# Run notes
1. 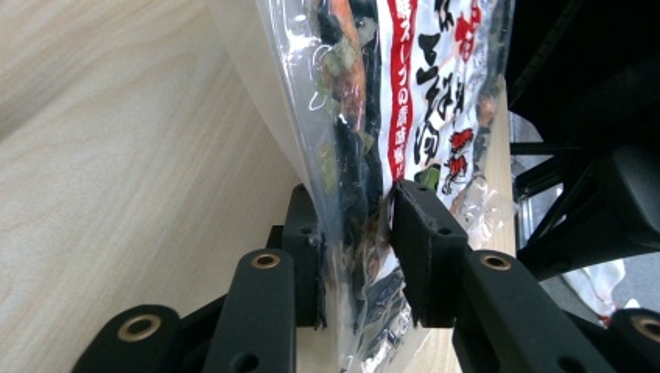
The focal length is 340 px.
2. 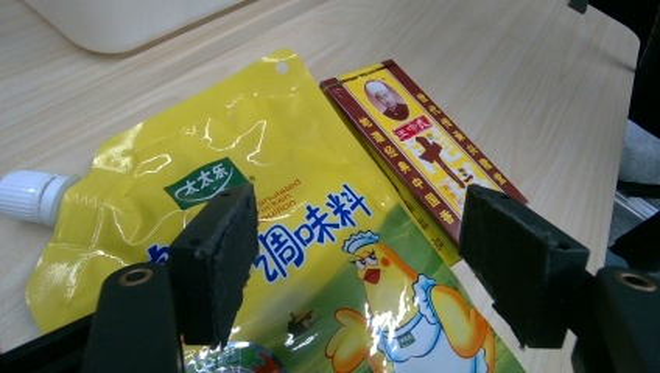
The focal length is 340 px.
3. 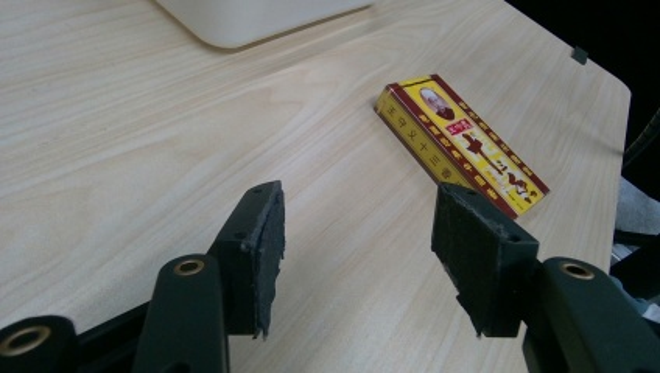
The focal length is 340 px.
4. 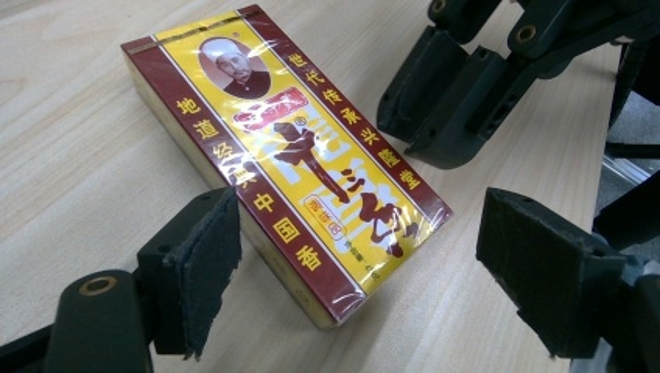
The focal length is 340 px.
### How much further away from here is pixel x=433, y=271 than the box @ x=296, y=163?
Close to 21 millimetres.

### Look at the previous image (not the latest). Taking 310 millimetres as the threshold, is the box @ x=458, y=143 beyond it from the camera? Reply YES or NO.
NO

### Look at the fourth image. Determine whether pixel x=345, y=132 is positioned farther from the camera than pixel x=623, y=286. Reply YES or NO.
YES

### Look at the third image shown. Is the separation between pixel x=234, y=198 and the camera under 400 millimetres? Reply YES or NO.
YES

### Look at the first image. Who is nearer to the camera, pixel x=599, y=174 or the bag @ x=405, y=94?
the bag @ x=405, y=94

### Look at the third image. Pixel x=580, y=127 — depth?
346 millimetres from the camera.

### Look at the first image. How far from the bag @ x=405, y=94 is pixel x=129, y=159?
Just about 113 millimetres.

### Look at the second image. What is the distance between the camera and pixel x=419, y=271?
I'd say 148 millimetres.

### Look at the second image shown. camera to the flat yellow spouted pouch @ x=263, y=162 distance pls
Its depth is about 165 millimetres.

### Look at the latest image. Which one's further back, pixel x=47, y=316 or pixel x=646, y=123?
Pixel x=646, y=123 is further away.

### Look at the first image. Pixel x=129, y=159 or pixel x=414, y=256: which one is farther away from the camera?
Farther: pixel x=129, y=159

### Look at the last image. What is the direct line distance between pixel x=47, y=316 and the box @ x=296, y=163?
That's roughly 87 millimetres.

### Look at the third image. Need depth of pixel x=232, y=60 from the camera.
233 millimetres.

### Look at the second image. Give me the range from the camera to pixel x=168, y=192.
About 144 millimetres.

